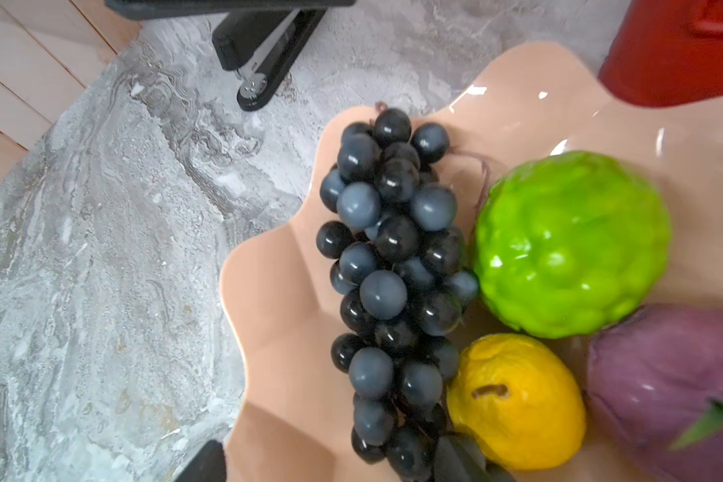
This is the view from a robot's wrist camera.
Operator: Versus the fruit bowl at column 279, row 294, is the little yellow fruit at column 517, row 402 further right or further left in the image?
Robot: right
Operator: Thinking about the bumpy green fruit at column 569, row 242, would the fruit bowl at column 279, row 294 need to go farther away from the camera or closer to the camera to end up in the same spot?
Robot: closer
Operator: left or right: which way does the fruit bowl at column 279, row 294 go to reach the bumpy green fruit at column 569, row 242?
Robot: right
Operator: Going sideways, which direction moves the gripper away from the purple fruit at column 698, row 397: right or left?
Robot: left
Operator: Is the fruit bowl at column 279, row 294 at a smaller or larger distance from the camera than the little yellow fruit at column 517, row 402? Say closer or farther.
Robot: farther
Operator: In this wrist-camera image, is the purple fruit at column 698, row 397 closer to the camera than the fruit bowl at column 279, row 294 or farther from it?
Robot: closer
